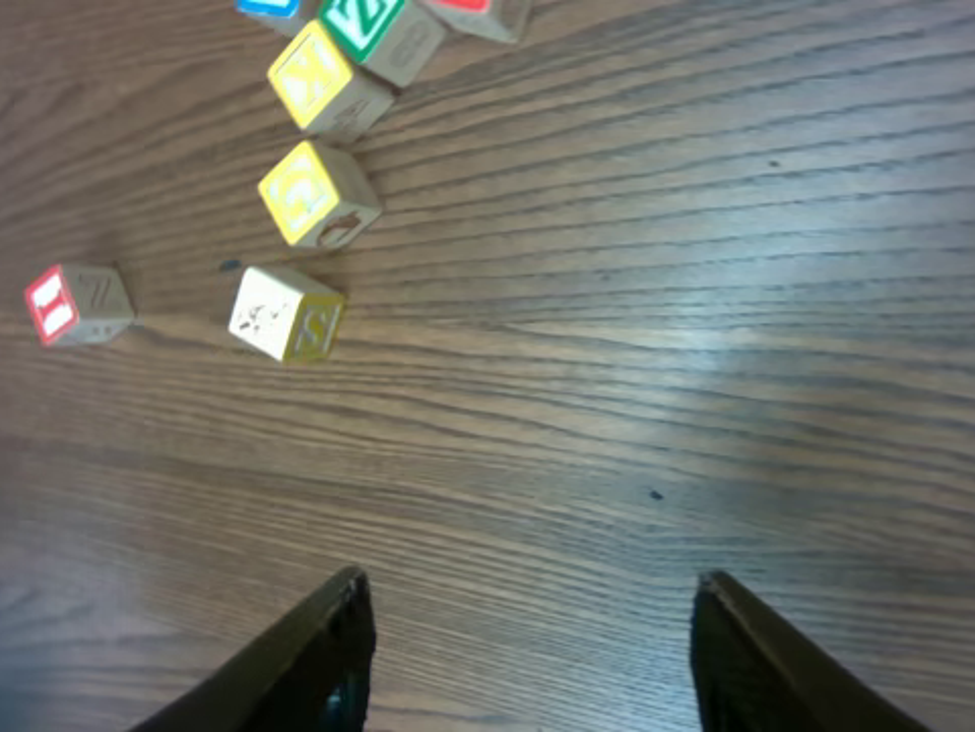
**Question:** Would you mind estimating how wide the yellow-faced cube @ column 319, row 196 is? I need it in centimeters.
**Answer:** 4.0 cm.

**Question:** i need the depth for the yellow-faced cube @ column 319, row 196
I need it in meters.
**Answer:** 0.250 m.

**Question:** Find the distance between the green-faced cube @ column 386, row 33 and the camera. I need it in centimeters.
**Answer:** 23.6 cm.

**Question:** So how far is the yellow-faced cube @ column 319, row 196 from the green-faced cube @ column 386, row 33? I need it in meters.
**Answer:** 0.063 m.

